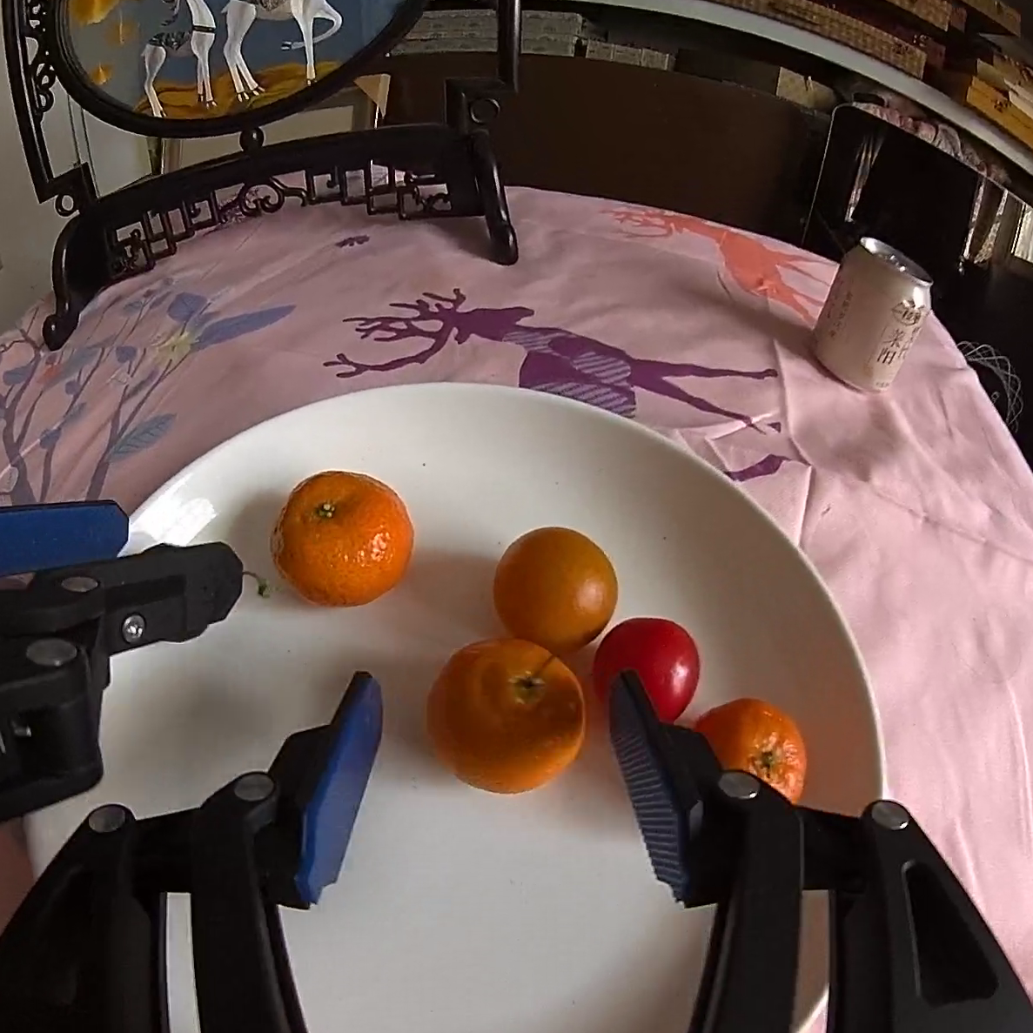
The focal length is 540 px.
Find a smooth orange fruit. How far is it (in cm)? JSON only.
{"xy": [555, 590], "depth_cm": 14.4}
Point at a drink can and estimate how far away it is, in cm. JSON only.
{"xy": [873, 316], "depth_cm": 23.7}
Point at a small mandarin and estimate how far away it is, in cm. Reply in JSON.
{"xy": [755, 747], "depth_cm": 11.9}
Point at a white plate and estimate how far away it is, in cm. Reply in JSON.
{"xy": [507, 938], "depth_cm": 11.6}
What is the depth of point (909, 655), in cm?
16.7
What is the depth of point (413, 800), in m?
0.137
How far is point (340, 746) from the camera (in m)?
0.092
